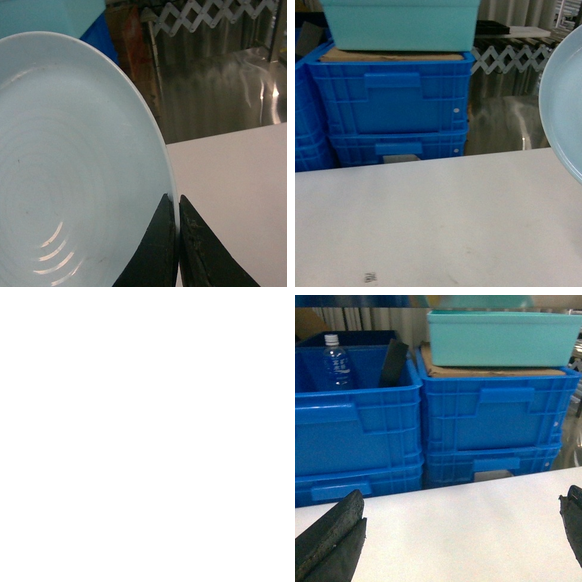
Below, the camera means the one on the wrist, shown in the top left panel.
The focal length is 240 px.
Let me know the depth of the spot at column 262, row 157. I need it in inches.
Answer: I'd estimate 16.9 inches.
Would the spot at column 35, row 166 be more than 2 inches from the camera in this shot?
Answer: yes
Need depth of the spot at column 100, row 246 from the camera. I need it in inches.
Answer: I'd say 4.6 inches.
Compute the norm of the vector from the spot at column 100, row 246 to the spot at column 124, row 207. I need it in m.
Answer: Somewhere around 0.024 metres.
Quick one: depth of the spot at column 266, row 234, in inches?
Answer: Roughly 13.2 inches from the viewpoint.
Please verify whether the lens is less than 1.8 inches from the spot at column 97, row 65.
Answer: no
